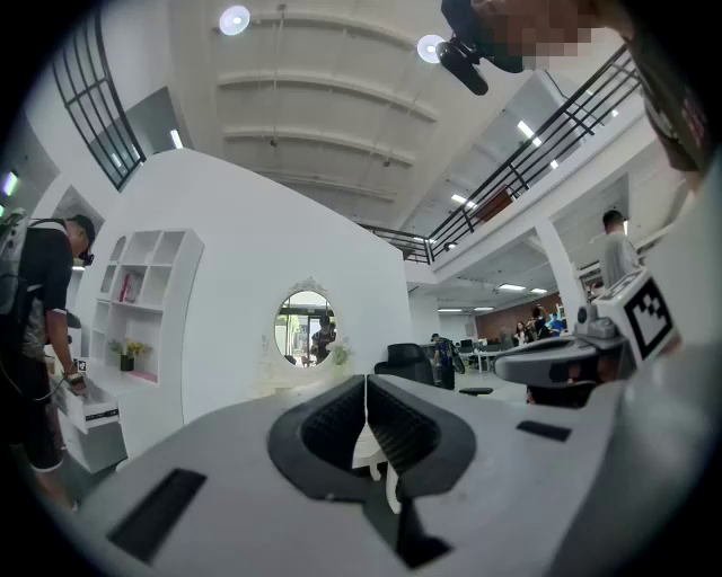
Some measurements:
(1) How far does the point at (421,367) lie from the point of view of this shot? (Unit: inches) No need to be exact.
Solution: 47
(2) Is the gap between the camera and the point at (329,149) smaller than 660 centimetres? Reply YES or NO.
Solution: YES.
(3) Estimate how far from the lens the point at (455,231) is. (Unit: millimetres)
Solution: 3317
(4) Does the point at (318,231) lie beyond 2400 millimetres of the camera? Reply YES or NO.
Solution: NO.
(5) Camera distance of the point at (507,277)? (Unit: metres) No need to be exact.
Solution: 3.68
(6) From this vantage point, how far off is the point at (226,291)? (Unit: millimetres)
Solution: 1108
